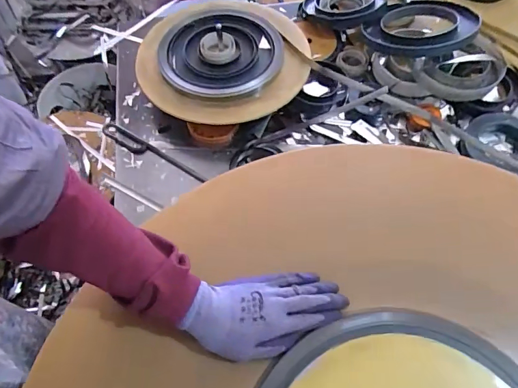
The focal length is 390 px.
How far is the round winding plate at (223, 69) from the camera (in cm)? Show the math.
Endpoints: (135, 62), (311, 62)
Real size ~ 29.3 cm
Apparent size = 311 - 135 = 176 px
Distance from the camera = focal length * real size / apparent size = 390 * 29.3 / 176 = 64.9 cm
